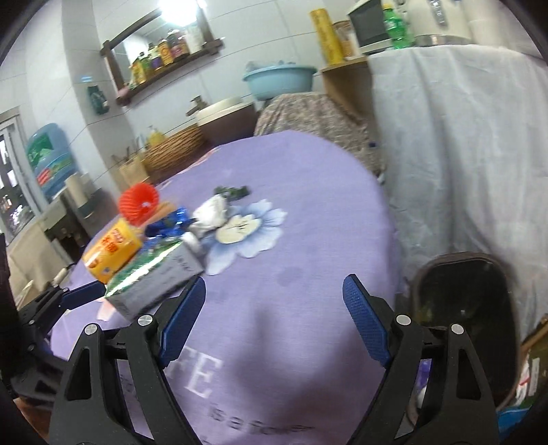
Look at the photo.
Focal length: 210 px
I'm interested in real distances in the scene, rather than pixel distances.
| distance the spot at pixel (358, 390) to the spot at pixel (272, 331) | 8.0 cm |
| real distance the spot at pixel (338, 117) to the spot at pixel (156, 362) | 92.5 cm |
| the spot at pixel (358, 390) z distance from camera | 9.1 cm |
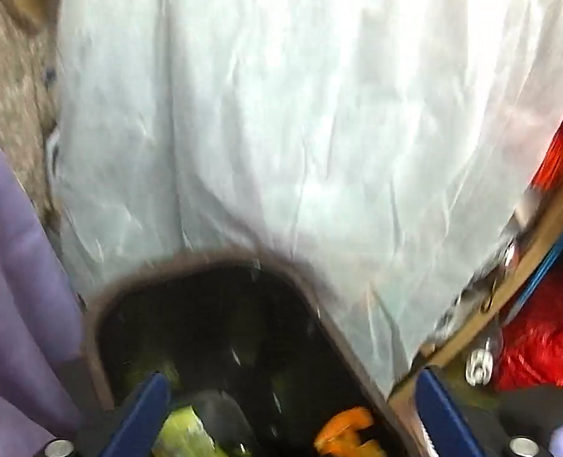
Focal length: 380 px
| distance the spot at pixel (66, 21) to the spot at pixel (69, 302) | 47.3 cm |
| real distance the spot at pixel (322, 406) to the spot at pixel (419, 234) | 19.1 cm |
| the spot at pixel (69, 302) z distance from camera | 33.0 cm |
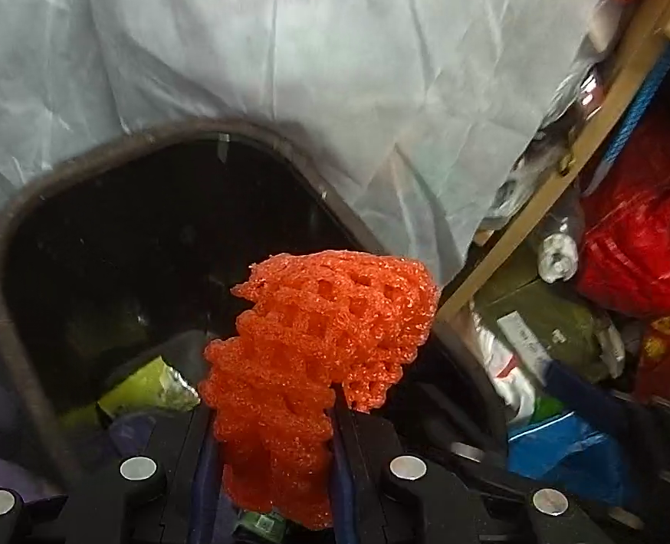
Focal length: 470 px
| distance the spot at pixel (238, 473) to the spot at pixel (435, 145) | 22.4 cm |
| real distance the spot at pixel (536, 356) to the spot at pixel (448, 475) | 50.5 cm |
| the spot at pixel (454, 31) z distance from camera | 22.0 cm |
